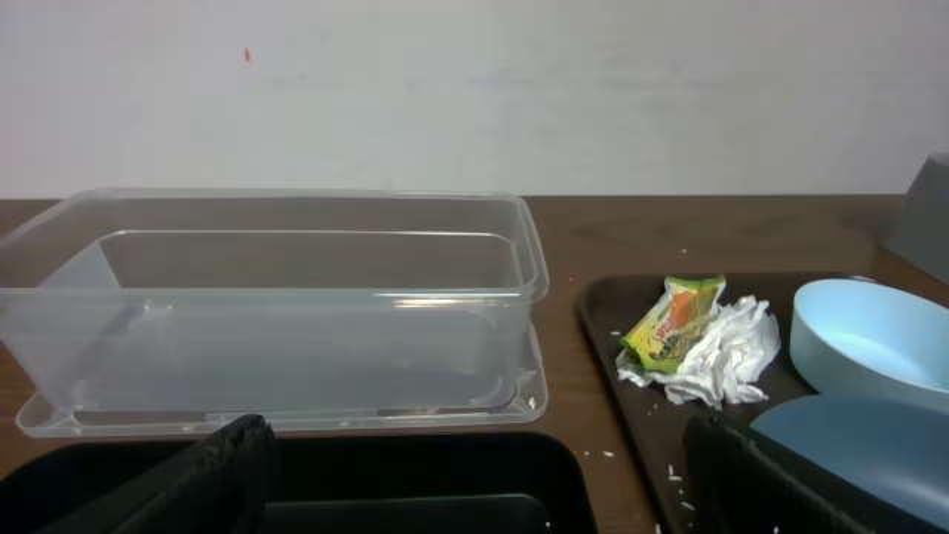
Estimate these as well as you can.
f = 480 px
need to line the fingers up with the tissue near x=727, y=361, which way, left or right? Tell me briefly.
For the tissue near x=727, y=361, it's right.

Determine the axial distance between the fingertips and the tissue near x=727, y=361. Round it. Tell me briefly.
Something like 8 inches.

